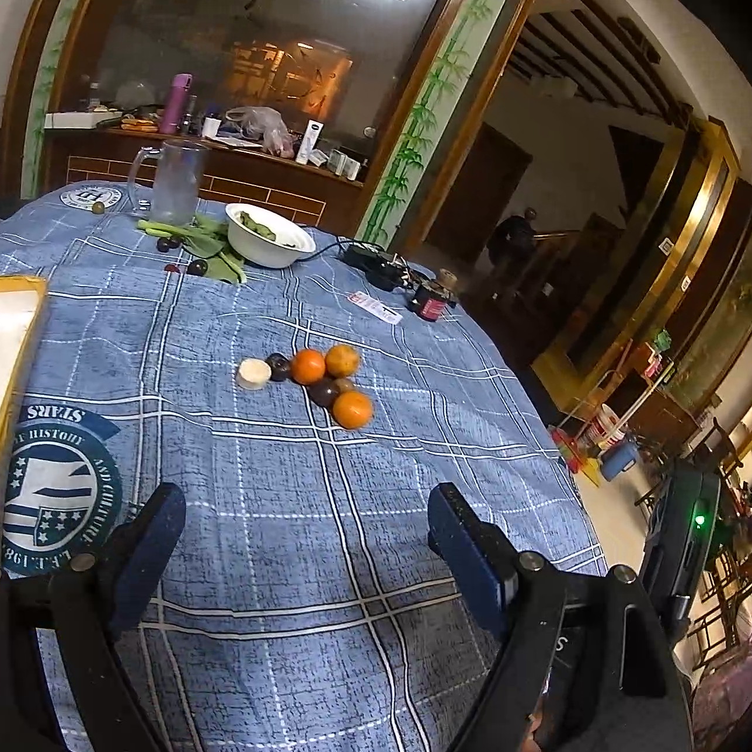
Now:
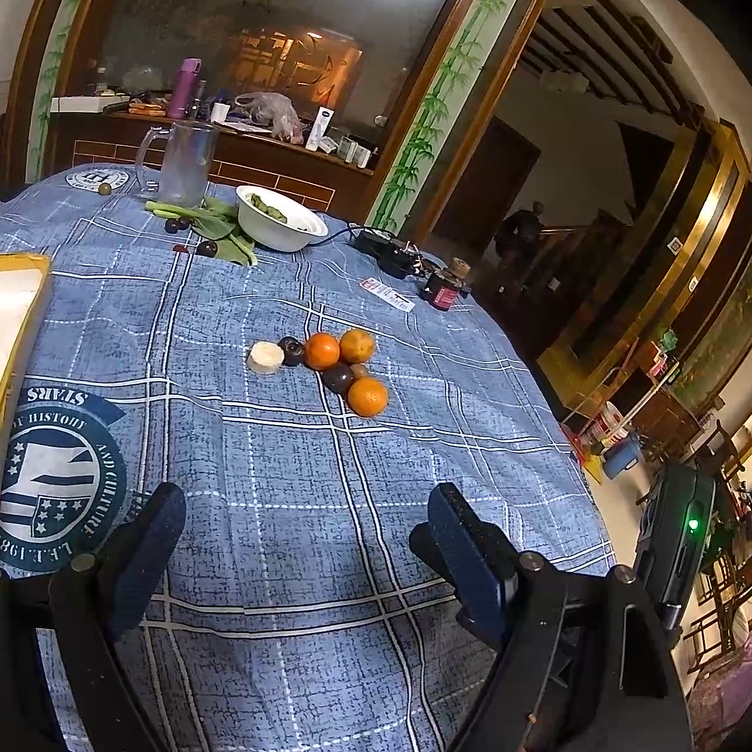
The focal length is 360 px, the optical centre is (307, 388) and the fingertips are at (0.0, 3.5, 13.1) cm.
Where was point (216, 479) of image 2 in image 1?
[206, 490]
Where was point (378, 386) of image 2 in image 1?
[362, 399]
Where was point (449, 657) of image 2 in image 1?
[433, 658]
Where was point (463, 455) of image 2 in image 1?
[448, 464]
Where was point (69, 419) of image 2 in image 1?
[67, 435]
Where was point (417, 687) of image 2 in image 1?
[401, 687]
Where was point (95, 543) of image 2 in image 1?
[94, 549]
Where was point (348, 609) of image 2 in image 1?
[333, 612]
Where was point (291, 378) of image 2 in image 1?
[279, 393]
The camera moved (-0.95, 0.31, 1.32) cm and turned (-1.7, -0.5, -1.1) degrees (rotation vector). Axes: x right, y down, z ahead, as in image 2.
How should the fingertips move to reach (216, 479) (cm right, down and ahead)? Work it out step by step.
Same point in image 1: (206, 490)
Lens distortion: small
Without the rotation = (206, 490) rotated by (1.7, 0.5, 1.1) degrees = (208, 476)
Shift in x = 208 − 216 = -8 px, too small to triangulate
Depth ≈ 21.4 cm
Right of the camera ≈ -5.6 cm
Down from the camera ≈ 5.6 cm
Offset = (right, down, depth) − fingertips = (-5.6, 5.6, 21.4) − (0.0, 3.5, 13.1) = (-5.6, 2.1, 8.3) cm
Between the fingers? no
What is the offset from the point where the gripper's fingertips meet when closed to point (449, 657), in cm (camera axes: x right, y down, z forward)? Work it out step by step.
Same point in image 1: (433, 658)
Lens distortion: too large to triangulate
Depth ≈ 17.1 cm
Right of the camera ≈ 9.2 cm
Down from the camera ≈ 17.4 cm
Offset = (right, down, depth) − fingertips = (9.2, 17.4, 17.1) − (0.0, 3.5, 13.1) = (9.2, 13.9, 4.0) cm
Between the fingers? no
